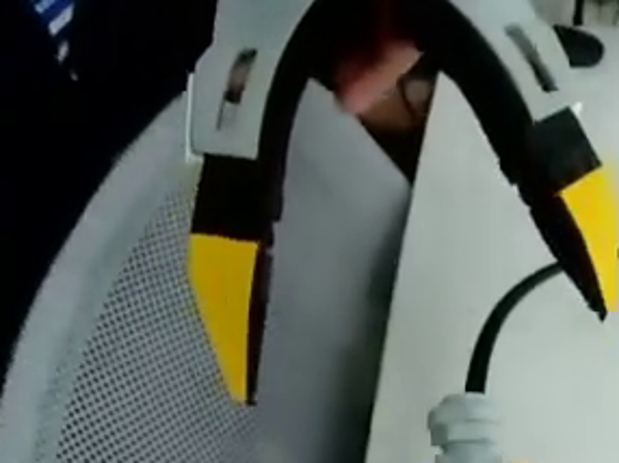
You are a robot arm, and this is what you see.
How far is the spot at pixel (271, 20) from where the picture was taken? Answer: 12.9cm
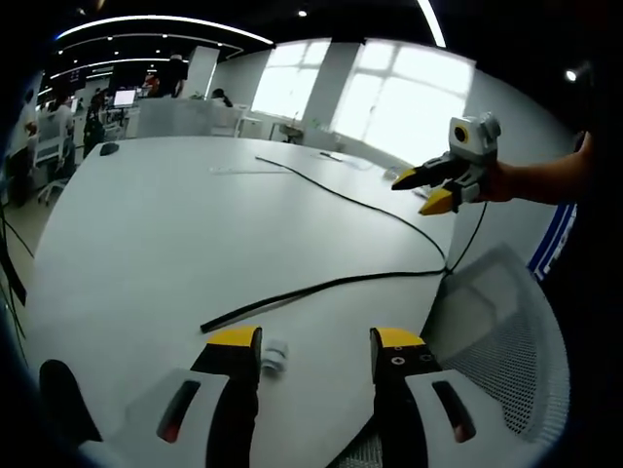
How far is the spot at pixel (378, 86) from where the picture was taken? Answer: 233.6cm
